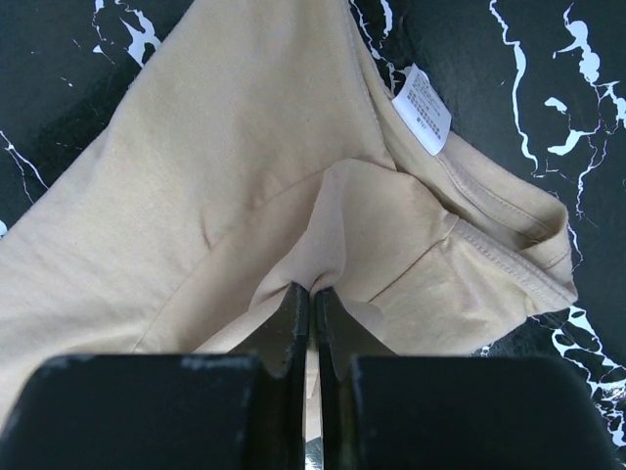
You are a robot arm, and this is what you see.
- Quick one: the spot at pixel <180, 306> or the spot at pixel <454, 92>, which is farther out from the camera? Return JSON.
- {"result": "spot at pixel <180, 306>"}
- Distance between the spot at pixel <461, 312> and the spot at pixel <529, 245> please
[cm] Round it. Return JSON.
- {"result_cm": 5}
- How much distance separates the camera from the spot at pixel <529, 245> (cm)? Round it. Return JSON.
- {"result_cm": 20}
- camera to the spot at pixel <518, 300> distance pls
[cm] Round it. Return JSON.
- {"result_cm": 20}
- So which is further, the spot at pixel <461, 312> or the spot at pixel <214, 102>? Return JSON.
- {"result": "spot at pixel <461, 312>"}
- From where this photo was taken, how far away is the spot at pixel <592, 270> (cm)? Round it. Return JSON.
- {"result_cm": 21}
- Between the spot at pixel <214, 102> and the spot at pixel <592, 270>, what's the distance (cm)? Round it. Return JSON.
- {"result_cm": 22}
